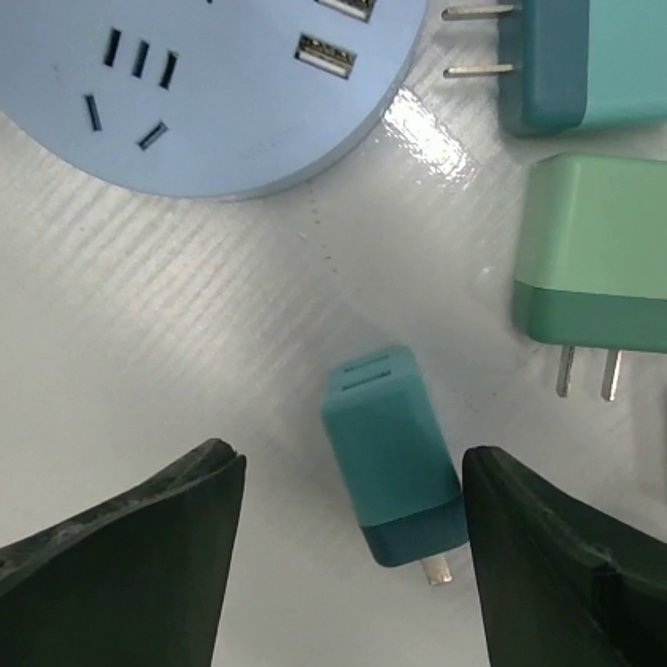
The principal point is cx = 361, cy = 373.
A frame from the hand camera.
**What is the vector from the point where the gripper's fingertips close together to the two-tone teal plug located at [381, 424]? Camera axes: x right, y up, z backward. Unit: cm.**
(0.7, 0.7, 0.6)

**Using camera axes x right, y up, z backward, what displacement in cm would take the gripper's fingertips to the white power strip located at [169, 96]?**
(-3.9, 7.8, 1.6)

